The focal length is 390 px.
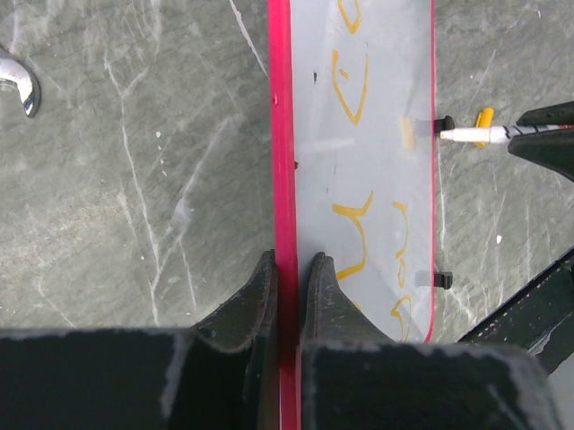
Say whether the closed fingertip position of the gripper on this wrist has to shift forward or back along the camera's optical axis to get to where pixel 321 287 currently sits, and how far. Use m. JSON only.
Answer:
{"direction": "back", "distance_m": 0.044}

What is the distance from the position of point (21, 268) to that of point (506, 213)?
45.8 cm

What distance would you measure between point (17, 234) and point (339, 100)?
24.5 cm

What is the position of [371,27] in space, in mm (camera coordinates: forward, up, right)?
(198, 98, 44)

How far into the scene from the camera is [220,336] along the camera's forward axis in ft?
0.245

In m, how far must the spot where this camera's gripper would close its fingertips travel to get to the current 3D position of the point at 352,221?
0.038

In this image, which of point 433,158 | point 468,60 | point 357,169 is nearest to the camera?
point 357,169

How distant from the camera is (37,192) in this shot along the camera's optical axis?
0.921ft

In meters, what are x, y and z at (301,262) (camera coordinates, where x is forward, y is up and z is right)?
(0.132, -0.016, 0.005)

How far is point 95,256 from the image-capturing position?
29.4 cm

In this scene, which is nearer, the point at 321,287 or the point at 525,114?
the point at 321,287

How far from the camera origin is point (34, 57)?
27.5cm

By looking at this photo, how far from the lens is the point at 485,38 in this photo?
0.399 m

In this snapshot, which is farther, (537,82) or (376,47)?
(537,82)

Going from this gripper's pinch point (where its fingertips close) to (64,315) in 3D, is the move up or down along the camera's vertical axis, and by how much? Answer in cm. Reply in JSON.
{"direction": "down", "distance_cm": 5.4}

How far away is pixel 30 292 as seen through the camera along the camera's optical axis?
0.283 metres

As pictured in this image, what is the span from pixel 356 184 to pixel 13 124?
0.789 feet

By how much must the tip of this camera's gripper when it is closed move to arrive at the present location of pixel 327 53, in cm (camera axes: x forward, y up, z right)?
(0.1, 8.1, 1.0)

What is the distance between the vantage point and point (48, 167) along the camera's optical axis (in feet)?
0.924

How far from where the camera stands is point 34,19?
274 millimetres

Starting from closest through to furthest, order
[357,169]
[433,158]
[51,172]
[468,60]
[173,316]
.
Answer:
[357,169]
[51,172]
[173,316]
[433,158]
[468,60]

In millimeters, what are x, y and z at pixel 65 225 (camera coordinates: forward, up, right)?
(287, -7, -157)

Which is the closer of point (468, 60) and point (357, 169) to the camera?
point (357, 169)

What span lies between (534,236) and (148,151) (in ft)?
1.413

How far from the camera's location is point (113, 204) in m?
0.296

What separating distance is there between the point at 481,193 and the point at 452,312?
133mm

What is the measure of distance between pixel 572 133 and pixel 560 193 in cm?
34.3
